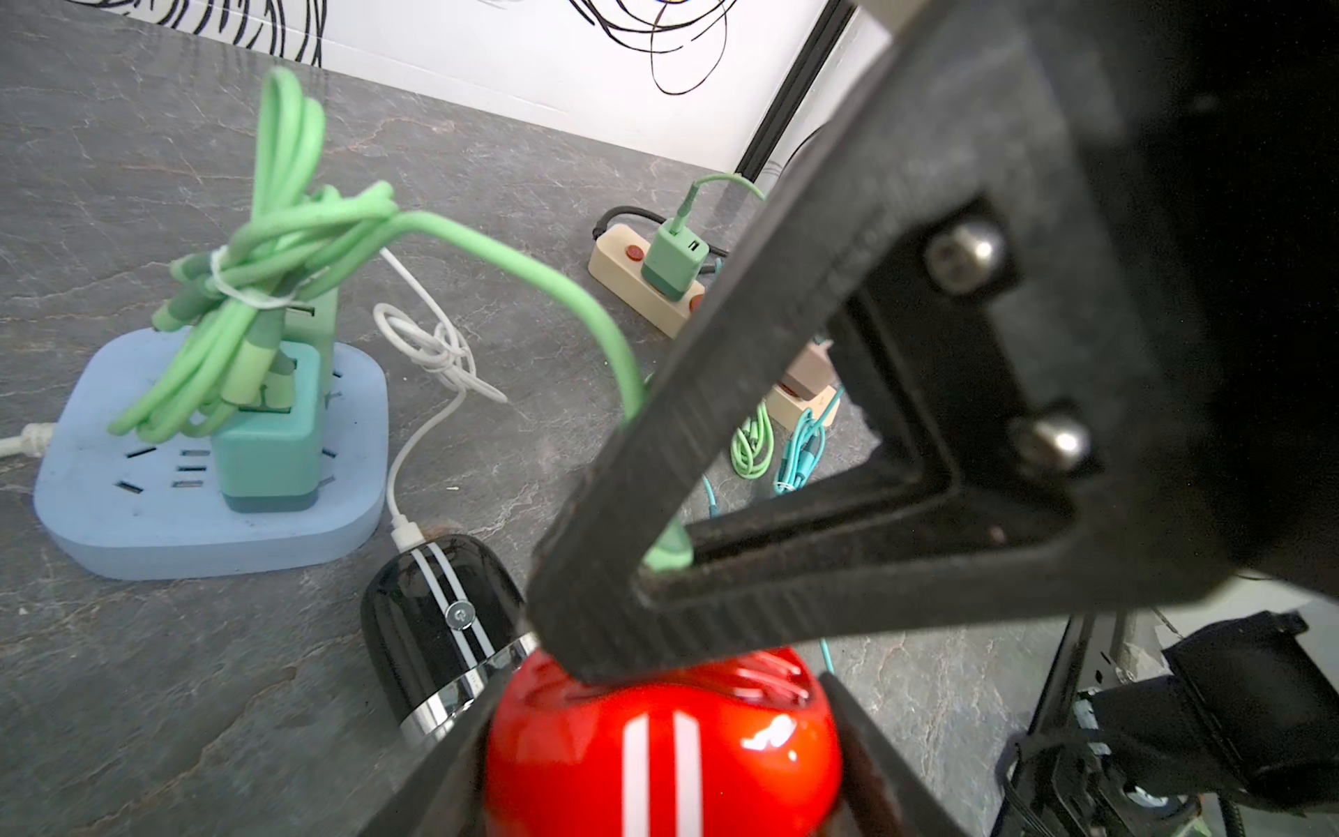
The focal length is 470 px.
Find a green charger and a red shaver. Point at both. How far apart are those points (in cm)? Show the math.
Green charger: at (269, 450), depth: about 15.2 cm
Red shaver: at (651, 776), depth: about 5.9 cm
Offset across the image: about 13.1 cm
Depth offset = 15.2 - 5.9 = 9.3 cm
Total distance = sqrt(offset across the image^2 + depth offset^2) = sqrt(13.1^2 + 9.3^2) = 16.1 cm
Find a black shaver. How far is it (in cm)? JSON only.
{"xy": [441, 623], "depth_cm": 17.6}
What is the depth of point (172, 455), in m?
0.169
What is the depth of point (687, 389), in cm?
5.3
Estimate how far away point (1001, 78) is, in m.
0.040
